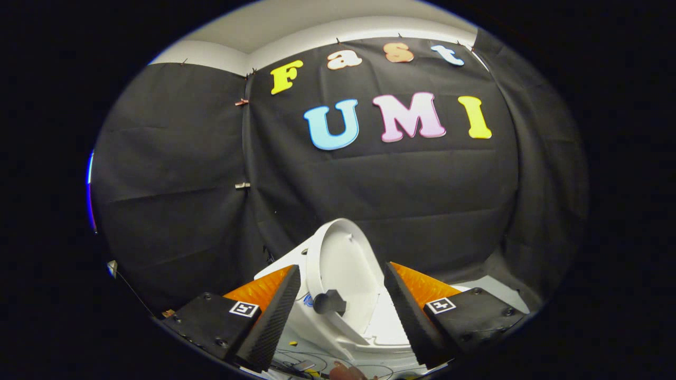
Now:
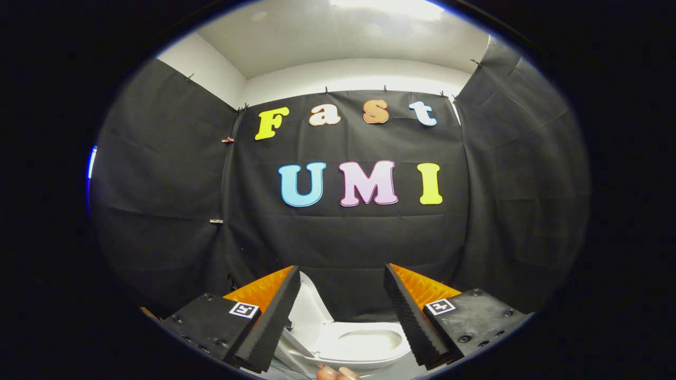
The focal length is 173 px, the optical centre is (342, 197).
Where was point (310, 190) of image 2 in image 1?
[344, 128]
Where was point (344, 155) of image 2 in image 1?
[375, 90]
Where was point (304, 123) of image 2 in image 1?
[323, 69]
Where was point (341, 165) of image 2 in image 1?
[375, 100]
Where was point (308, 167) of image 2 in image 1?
[337, 106]
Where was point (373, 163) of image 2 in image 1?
[410, 95]
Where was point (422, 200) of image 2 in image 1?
[471, 133]
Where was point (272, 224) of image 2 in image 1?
[306, 175]
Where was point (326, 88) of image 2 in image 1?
[338, 39]
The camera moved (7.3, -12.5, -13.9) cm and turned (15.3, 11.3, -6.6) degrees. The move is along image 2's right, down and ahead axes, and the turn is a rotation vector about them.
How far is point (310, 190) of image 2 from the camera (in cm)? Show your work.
In image 1: (344, 128)
Lens distortion: too large to triangulate
Depth ≈ 108.2 cm
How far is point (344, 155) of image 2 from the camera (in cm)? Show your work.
In image 1: (375, 90)
Lens distortion: too large to triangulate
Depth ≈ 115.2 cm
